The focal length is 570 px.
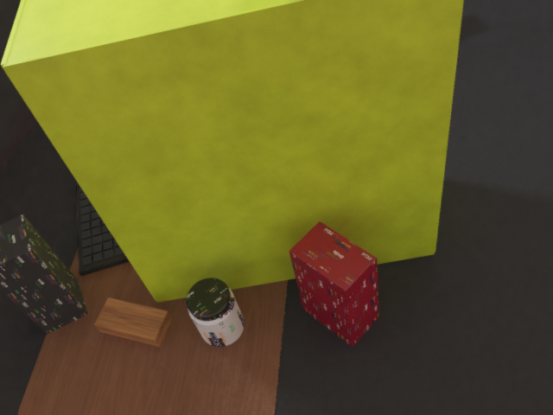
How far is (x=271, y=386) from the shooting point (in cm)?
78.1

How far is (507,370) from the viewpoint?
0.749 meters

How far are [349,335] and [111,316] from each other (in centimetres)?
36.3

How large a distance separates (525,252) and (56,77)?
0.683m

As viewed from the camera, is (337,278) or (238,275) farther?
(238,275)

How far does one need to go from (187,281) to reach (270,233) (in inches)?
6.41

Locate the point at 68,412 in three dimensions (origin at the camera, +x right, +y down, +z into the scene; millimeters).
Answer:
(-298, 294, 800)

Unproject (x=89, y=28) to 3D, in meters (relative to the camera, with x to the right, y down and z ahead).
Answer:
(-0.182, -0.174, 0.545)

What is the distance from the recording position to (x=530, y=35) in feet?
3.746

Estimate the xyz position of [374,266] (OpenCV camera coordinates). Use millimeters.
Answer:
(121, 73, 708)

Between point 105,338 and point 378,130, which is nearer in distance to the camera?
point 378,130

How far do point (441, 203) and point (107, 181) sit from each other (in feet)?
1.753

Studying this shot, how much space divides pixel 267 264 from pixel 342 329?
0.146 metres

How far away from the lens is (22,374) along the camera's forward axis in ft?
2.787

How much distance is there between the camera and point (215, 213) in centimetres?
73.6

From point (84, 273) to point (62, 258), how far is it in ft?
0.219

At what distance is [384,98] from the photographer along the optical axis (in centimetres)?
61.6

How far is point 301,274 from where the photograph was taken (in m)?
0.749

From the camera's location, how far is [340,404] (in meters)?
0.754

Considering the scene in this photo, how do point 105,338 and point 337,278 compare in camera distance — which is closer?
point 337,278

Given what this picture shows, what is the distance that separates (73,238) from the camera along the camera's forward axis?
3.288ft
